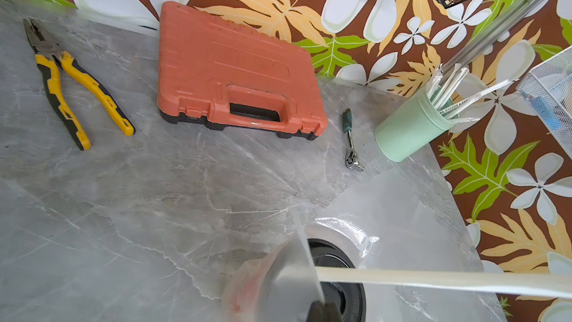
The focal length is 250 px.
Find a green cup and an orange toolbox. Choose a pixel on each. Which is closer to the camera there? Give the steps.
Green cup: pixel (415, 124), depth: about 52.7 cm
Orange toolbox: pixel (235, 77), depth: about 38.5 cm
Comparison: 38.5 < 52.7
Closer: orange toolbox
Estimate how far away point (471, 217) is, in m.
0.719
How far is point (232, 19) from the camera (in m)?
0.457
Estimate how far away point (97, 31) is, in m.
0.359
